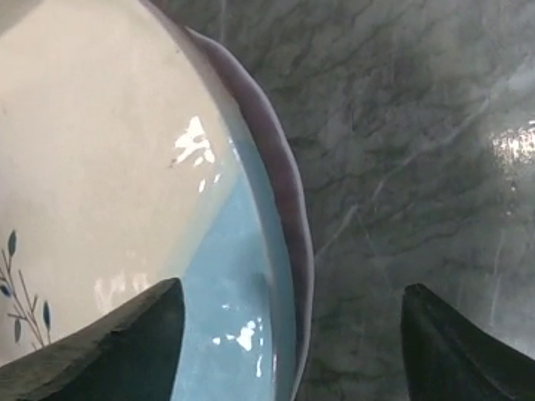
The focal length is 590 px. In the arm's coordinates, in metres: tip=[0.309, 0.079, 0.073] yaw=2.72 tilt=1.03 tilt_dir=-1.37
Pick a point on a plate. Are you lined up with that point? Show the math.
Plate: pixel (98, 173)
Where the gripper would land, going straight down: (289, 295)
Gap right in the image ~ -0.077 m
Gap up in the image ~ 0.030 m
Image right, in the arm's axes = (cos(yaw), sin(yaw)) = (cos(2.72), sin(2.72)) = (-0.912, 0.409)
Image up, in the arm's axes = (-sin(yaw), cos(yaw)) = (-0.409, -0.912)
Move = gap right * image right + gap up * image up = -0.077 * (-0.912, 0.409) + 0.030 * (-0.409, -0.912) = (0.058, -0.059) m
New position = tip + move = (0.309, 0.079) + (0.058, -0.059) = (0.367, 0.020) m
Distance to move = sqrt(0.058**2 + (-0.059)**2) = 0.083 m
Lined up (within 0.02 m)? 0.083 >= 0.02, so no
